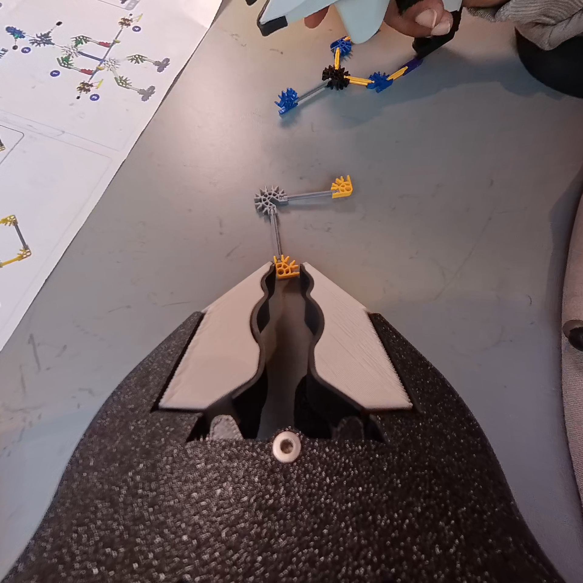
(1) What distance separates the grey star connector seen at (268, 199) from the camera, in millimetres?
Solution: The camera is 169 mm from the grey star connector seen at (268, 199).
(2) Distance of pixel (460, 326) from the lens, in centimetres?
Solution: I'd estimate 15.8 cm.
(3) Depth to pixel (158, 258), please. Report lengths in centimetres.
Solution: That's 15.5 cm.
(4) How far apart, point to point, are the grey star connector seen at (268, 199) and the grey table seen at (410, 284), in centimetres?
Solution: I'd say 11.1 cm.
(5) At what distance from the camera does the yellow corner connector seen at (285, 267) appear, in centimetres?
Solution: Maybe 15.6 cm.
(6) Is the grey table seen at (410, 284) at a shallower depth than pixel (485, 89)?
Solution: yes
